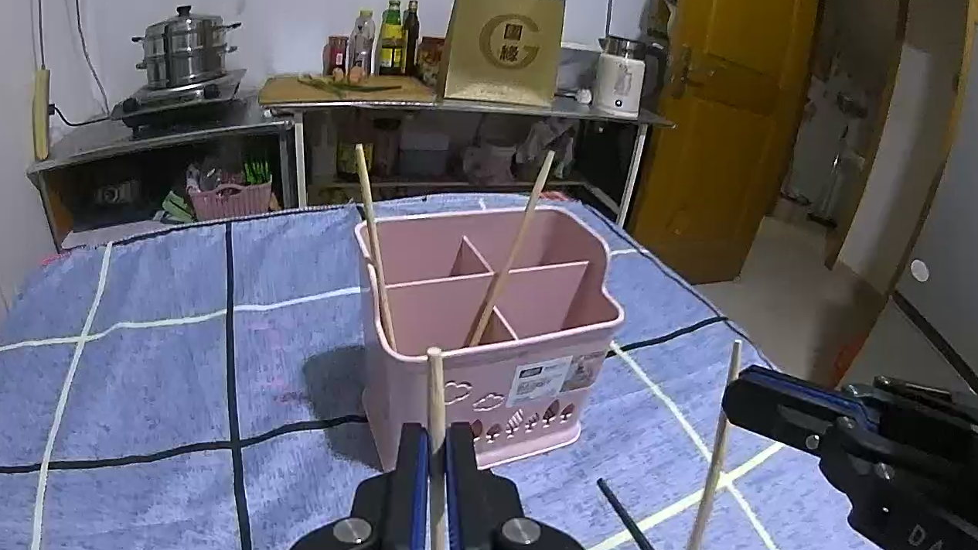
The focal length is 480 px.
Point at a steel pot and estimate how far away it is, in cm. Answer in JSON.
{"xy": [184, 47], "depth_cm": 95.5}
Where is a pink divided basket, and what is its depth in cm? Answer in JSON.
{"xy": [519, 386], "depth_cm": 27.2}
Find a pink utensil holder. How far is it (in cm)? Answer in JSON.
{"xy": [227, 200], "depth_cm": 111.3}
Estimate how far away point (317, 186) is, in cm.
146.9
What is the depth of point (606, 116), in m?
1.20
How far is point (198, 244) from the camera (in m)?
0.49
